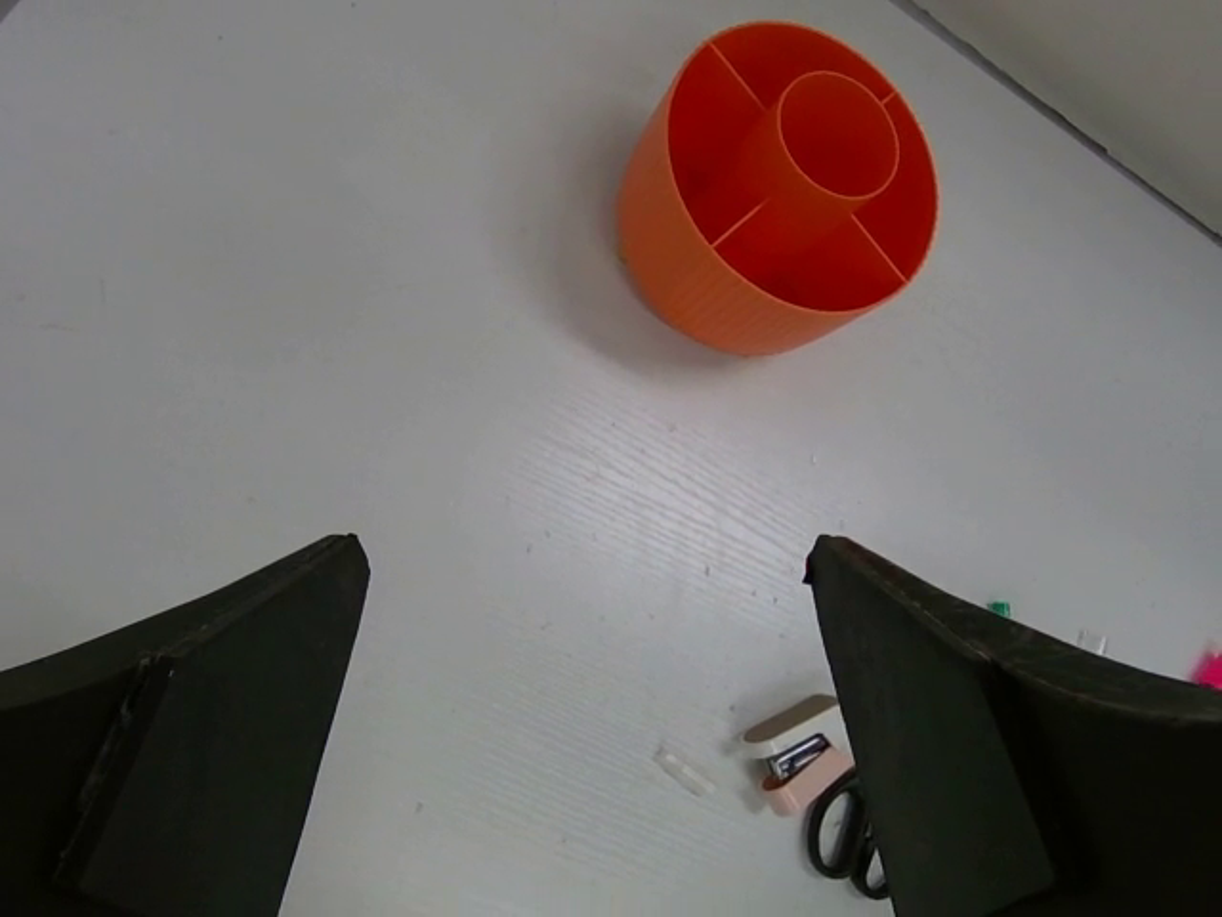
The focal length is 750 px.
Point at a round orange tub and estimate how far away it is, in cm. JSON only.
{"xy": [778, 195], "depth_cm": 33.1}
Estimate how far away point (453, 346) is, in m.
0.378
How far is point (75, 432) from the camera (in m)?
0.321
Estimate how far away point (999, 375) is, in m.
0.489
